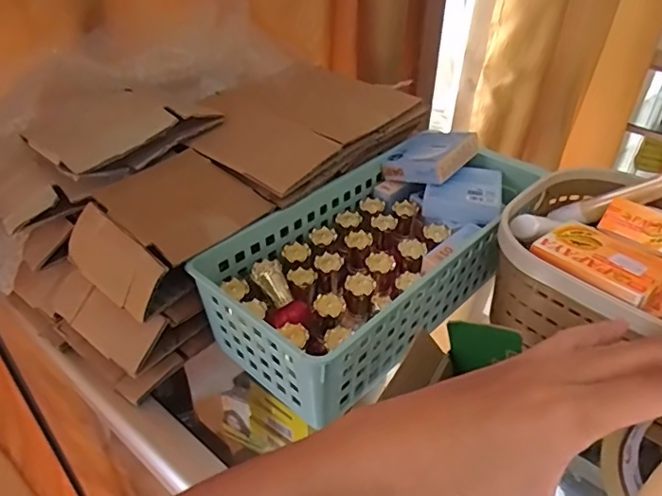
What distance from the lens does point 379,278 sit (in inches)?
15.87

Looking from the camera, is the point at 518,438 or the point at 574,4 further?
the point at 574,4

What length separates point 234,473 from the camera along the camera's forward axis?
28.2cm

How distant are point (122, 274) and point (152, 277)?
0.030 meters

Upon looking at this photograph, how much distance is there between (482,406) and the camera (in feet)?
0.744

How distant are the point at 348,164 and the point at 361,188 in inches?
1.09

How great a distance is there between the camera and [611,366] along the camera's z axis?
0.221 metres

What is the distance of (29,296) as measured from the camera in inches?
16.72

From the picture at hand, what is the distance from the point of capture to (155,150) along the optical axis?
43.1 cm

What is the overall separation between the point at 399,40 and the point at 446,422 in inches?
22.52

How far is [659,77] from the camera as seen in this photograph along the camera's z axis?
172.3 cm

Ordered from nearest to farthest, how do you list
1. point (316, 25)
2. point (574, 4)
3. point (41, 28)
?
point (41, 28)
point (316, 25)
point (574, 4)

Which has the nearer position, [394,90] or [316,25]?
[394,90]

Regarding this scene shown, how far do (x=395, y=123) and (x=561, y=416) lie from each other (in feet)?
1.115

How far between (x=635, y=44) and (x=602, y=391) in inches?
50.58

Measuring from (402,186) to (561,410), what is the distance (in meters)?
0.310

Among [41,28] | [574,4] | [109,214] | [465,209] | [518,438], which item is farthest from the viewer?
[574,4]

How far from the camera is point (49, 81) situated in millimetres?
474

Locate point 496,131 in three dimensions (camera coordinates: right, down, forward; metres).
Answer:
(0.332, -0.234, 1.069)

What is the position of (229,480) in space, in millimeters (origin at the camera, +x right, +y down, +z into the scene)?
(-53, 122, 281)

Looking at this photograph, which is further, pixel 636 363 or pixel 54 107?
pixel 54 107

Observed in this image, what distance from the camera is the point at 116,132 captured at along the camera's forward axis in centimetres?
49.4

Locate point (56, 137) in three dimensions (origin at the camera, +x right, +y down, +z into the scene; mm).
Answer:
(-232, -93, 450)
